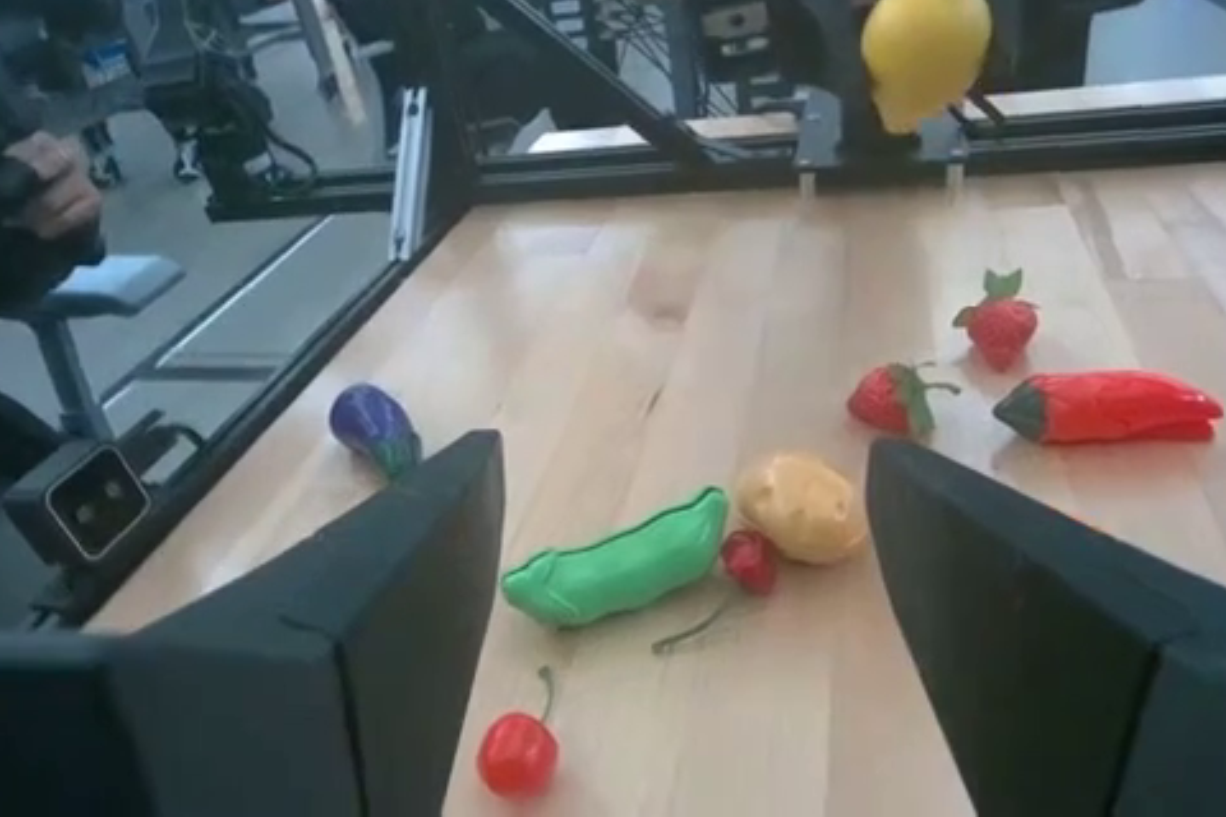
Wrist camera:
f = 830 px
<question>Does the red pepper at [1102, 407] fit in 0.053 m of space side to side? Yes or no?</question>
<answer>Yes</answer>
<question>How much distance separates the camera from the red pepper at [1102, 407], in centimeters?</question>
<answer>35.1 cm</answer>
